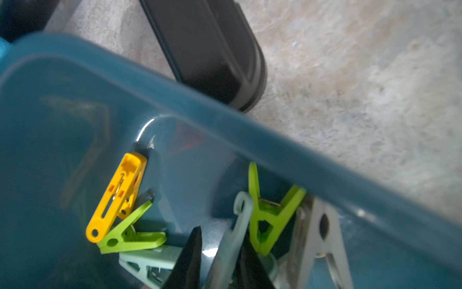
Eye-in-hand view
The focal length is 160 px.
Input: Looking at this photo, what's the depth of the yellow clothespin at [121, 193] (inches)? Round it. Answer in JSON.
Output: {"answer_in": 4}
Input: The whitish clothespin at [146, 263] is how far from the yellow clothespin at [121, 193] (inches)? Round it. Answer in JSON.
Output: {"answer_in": 2}
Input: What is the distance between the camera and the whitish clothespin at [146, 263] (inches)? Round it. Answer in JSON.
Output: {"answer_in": 4}
